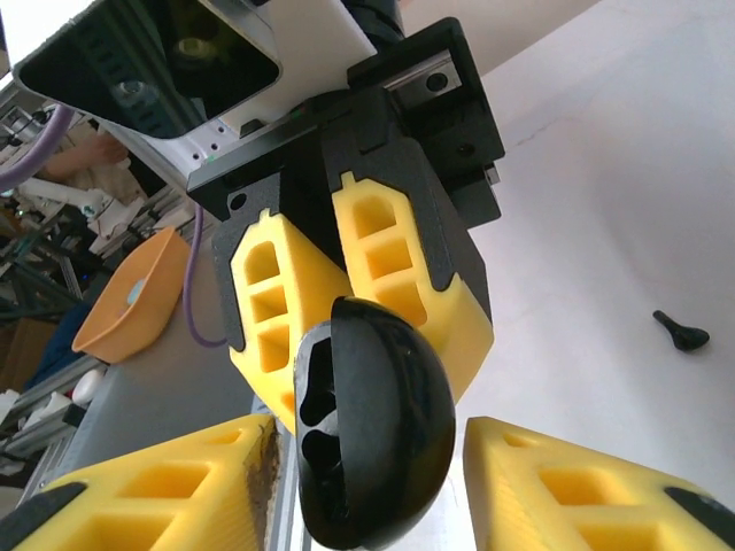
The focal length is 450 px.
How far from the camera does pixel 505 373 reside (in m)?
0.302

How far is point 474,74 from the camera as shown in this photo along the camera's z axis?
0.407ft

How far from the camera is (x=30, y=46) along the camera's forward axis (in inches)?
3.32

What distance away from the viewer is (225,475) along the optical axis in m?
0.066

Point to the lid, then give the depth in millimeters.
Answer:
(391, 436), 73 millimeters

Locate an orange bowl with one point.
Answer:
(132, 293)

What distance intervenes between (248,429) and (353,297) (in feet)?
0.104

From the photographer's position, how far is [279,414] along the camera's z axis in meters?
0.113

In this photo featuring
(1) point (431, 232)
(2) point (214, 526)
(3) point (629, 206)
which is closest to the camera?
(2) point (214, 526)

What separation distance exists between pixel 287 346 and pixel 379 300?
0.100 ft

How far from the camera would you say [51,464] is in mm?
642

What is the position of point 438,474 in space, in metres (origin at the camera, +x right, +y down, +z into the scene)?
(0.012, 0.034, 0.075)

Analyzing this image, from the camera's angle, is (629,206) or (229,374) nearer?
(629,206)

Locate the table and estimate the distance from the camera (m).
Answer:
(597,390), 0.259 m

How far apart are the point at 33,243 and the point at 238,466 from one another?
4.058 metres

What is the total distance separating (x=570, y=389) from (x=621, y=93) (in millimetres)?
303

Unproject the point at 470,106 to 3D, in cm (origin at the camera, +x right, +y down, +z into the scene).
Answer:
(3.1, -4.9, 13.1)

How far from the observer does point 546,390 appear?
0.911 feet

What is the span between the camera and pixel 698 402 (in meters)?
0.226

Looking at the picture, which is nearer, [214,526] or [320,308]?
[214,526]
